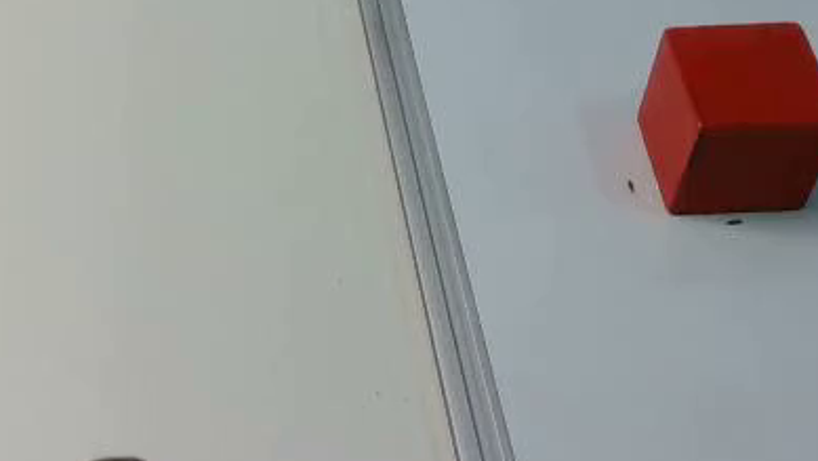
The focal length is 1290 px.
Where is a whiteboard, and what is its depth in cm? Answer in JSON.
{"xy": [684, 365], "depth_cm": 44.0}
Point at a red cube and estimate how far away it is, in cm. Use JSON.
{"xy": [741, 114], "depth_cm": 44.1}
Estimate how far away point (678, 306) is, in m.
0.455
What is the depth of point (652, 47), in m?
0.539
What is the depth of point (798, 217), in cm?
47.8
